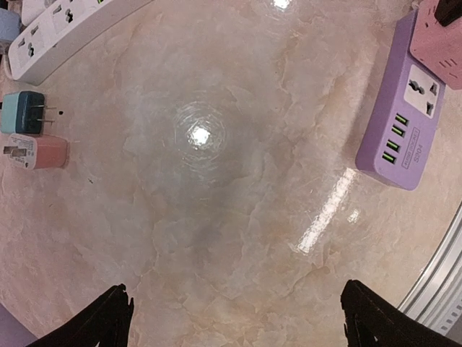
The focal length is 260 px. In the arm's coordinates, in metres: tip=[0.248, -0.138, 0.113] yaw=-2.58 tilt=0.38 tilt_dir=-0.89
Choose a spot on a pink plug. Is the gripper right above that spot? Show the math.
Pink plug: pixel (29, 152)
Spot straight below the gripper: (240, 226)
Error right in the image ~ -0.166 m
Error up in the image ~ 0.067 m
Image right, in the arm's axes = (cos(yaw), sin(yaw)) = (cos(-2.58), sin(-2.58)) = (-0.846, -0.533)
Image up, in the arm's axes = (-sin(yaw), cos(yaw)) = (0.533, -0.846)
Move = error right * image right + error up * image up = -0.166 * (-0.846, -0.533) + 0.067 * (0.533, -0.846) = (0.176, 0.032) m
New position = tip + move = (0.248, -0.138) + (0.176, 0.032) = (0.424, -0.106) m
Length of the move = sqrt(0.176**2 + 0.032**2) = 0.179 m
Lined up (within 0.02 m)? 0.179 >= 0.02, so no
